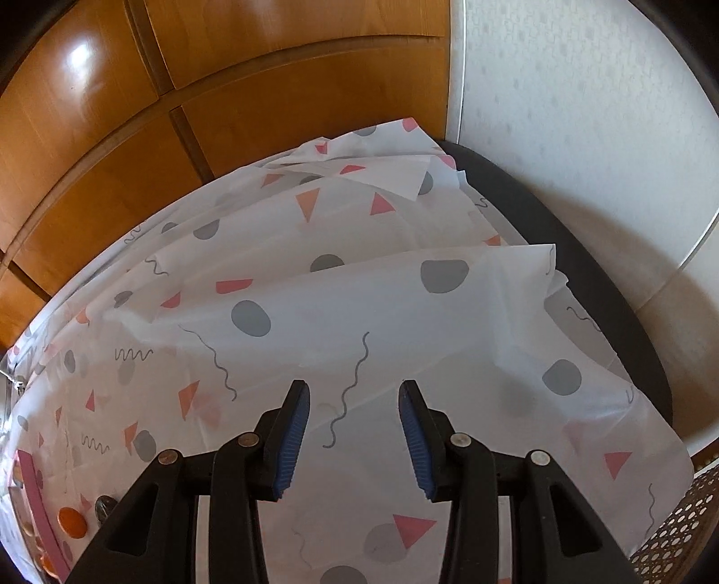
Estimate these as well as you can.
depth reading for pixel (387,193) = 25.4 centimeters
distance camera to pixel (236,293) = 19.0 centimeters
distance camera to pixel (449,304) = 16.8 centimeters
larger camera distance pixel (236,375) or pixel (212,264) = Pixel (212,264)
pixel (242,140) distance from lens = 28.3 centimeters
